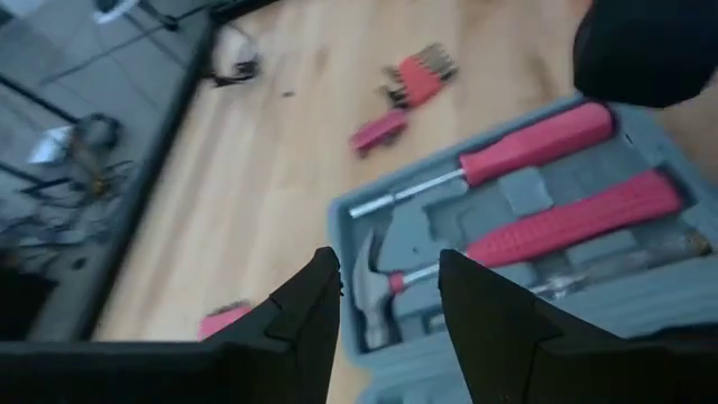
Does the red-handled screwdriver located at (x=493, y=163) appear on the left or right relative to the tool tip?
Right

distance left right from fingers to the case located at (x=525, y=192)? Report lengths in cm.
8.7 centimetres right

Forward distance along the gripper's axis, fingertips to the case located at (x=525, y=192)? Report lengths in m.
0.108 metres

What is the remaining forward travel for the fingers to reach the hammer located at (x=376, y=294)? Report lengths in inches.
3.8 inches

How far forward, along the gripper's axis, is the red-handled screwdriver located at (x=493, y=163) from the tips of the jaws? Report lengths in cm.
12.5 centimetres

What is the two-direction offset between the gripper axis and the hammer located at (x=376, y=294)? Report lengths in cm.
0.1 centimetres left, then 7.3 centimetres down

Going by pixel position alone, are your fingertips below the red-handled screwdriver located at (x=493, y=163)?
Yes

